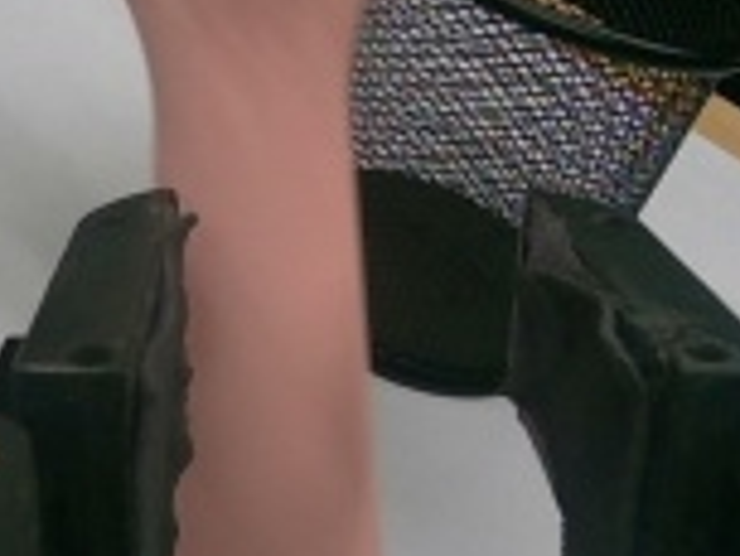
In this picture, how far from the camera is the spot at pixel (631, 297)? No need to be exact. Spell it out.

eighty-five millimetres

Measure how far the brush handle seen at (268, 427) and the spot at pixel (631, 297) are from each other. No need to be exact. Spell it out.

fifty-two millimetres

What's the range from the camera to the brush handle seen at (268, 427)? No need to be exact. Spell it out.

one hundred twenty-three millimetres

